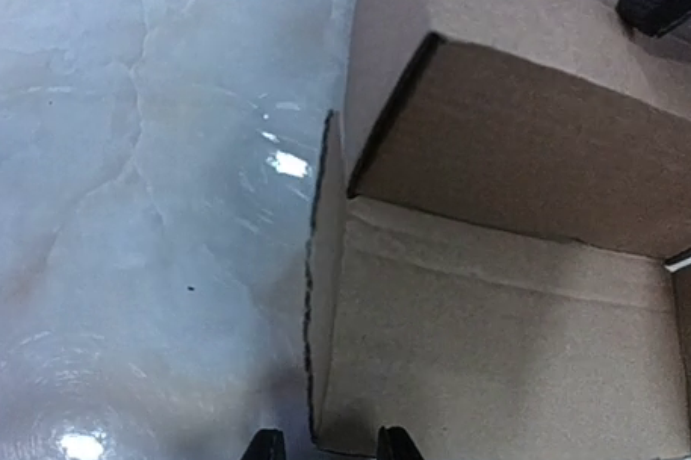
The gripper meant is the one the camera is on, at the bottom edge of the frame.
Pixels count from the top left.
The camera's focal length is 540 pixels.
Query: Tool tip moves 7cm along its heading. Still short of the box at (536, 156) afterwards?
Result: nope
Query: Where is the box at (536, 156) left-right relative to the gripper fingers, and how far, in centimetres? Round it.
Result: right: 4cm
